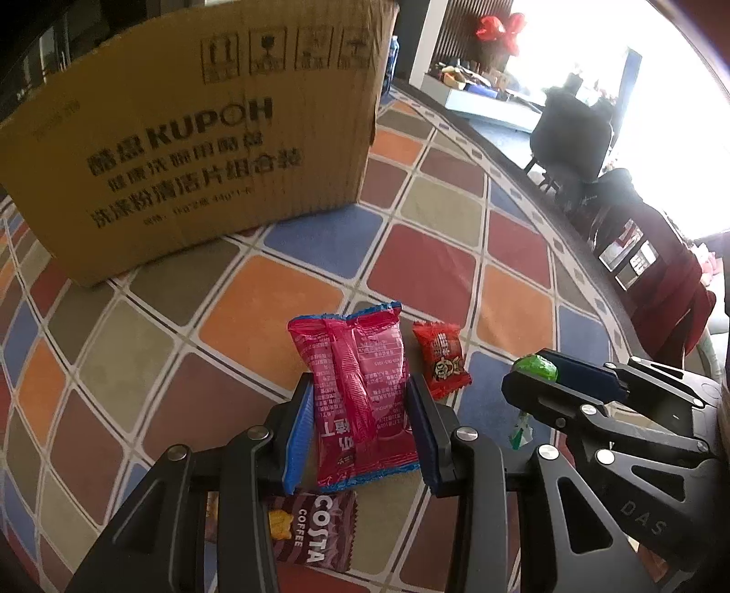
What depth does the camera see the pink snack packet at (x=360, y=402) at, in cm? 11.2
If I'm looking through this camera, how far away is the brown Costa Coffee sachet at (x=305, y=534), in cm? 9.6
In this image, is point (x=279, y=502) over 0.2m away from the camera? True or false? False
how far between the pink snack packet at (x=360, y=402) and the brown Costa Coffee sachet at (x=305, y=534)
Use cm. 7.0
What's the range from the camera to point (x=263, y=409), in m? 0.129
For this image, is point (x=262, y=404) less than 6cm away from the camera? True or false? False
